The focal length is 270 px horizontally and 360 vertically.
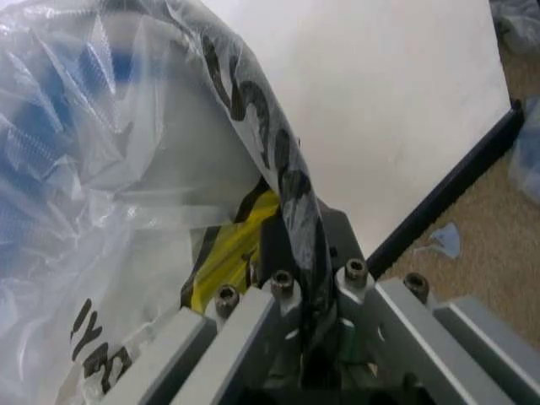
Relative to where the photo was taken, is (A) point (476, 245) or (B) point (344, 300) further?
(A) point (476, 245)

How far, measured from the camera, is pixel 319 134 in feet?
1.258

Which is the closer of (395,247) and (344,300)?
(344,300)

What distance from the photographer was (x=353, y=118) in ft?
1.264

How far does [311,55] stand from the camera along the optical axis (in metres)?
0.336

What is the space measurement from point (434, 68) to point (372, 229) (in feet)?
0.694

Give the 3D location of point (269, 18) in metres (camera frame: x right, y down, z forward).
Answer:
(0.003, -0.159, 0.308)

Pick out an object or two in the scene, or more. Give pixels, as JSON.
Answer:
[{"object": "garbage bag", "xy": [101, 169]}]

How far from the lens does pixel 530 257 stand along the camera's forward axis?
1.293 ft

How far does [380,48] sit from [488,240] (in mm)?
300

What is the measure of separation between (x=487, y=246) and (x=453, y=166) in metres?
0.111

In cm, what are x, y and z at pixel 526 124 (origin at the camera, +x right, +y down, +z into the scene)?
(40.9, -9.5, 42.5)

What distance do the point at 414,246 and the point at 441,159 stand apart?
13.0 centimetres

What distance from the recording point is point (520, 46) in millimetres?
505

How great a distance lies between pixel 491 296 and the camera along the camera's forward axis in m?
0.408

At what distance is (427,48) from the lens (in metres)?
0.367

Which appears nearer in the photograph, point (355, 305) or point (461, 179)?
point (355, 305)

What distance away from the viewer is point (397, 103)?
1.284ft
